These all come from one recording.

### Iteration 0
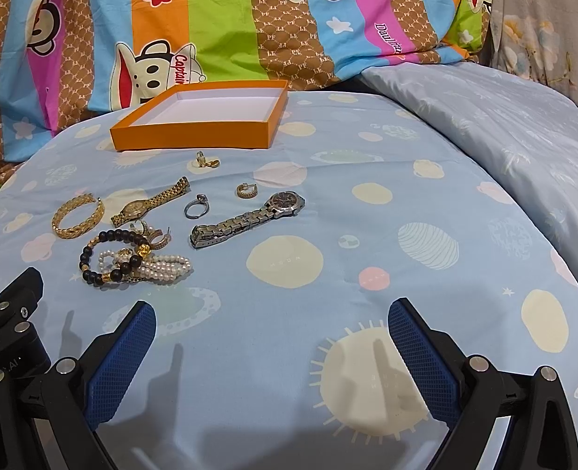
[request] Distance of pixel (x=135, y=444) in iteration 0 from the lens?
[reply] 9.6 cm
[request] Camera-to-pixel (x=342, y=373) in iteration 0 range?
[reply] 13.1 cm

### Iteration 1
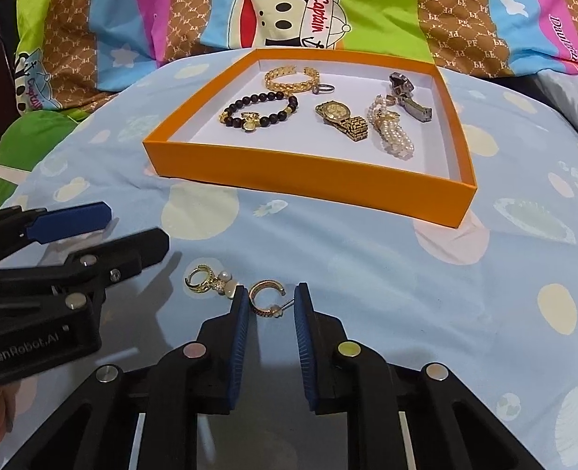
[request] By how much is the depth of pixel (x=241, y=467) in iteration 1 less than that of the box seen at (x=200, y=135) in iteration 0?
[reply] 21.0 cm
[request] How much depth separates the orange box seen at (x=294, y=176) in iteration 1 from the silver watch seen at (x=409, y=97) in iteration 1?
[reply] 7.2 cm
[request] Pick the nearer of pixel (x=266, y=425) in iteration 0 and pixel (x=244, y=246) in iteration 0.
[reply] pixel (x=266, y=425) in iteration 0
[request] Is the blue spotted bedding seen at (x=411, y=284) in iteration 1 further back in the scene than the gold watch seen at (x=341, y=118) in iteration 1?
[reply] no
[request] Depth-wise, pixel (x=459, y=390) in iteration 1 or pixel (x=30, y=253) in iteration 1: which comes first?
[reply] pixel (x=459, y=390) in iteration 1
